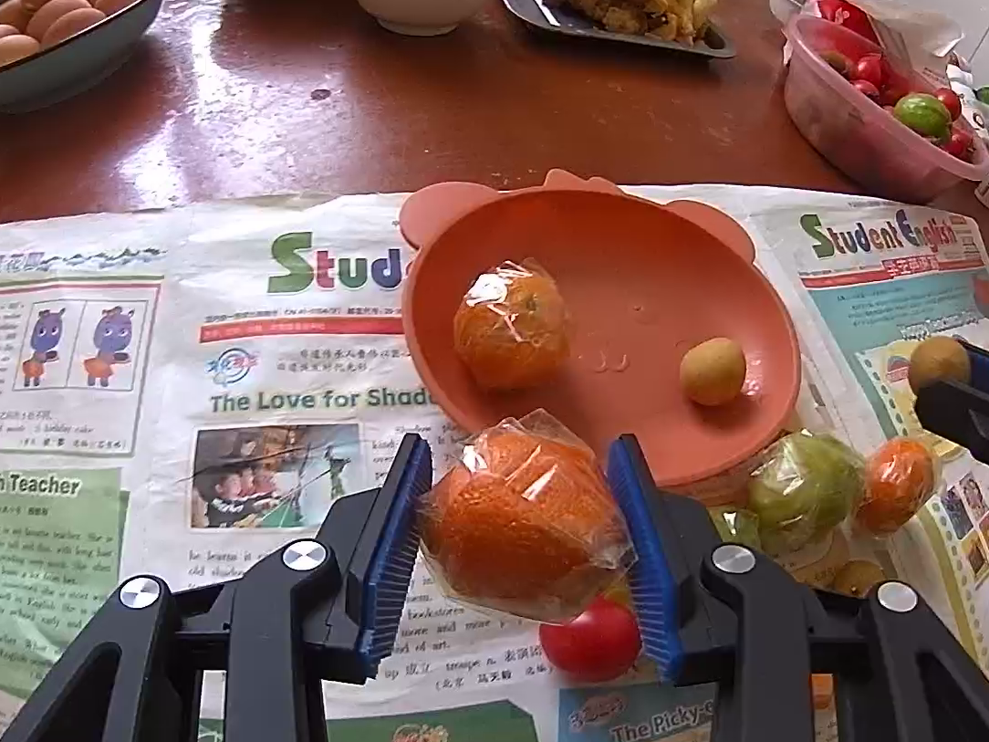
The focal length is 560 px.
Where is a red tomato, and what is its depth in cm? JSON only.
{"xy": [599, 643], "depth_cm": 13.7}
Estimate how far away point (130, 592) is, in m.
0.061
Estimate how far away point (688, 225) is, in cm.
24.6
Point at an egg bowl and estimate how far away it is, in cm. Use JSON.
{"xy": [93, 54], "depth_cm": 24.9}
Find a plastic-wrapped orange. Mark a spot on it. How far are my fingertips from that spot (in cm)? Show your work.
Where the fingertips would meet: at (515, 466), depth ≈ 13.1 cm
Plastic-wrapped orange: at (514, 314), depth ≈ 17.9 cm
Ahead = object depth - fingertip depth = 17.9 - 13.1 = 4.8 cm
Right of the fingertips ≈ -0.1 cm
Down from the fingertips ≈ -3.6 cm
Straight-line distance = √(ahead² + right² + down²) = √(4.8² + (-0.1)² + (-3.6)²) = 6.0 cm
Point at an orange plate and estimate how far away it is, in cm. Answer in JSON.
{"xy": [650, 281], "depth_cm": 24.7}
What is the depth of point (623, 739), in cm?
13.8
